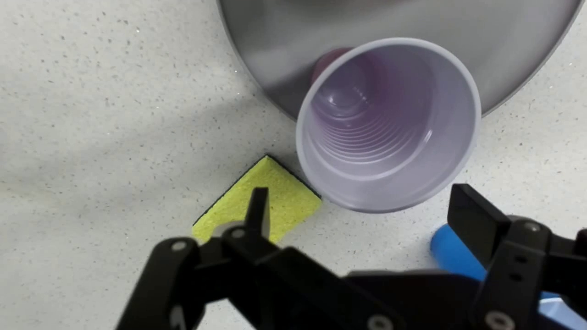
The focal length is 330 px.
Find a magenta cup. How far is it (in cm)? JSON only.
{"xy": [390, 117], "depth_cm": 24.9}
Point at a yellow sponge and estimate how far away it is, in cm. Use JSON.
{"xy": [294, 202], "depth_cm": 30.5}
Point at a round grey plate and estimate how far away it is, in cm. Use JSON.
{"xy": [502, 35], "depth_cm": 25.9}
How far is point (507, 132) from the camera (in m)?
0.305
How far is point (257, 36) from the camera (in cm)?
25.2
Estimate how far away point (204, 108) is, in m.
0.282
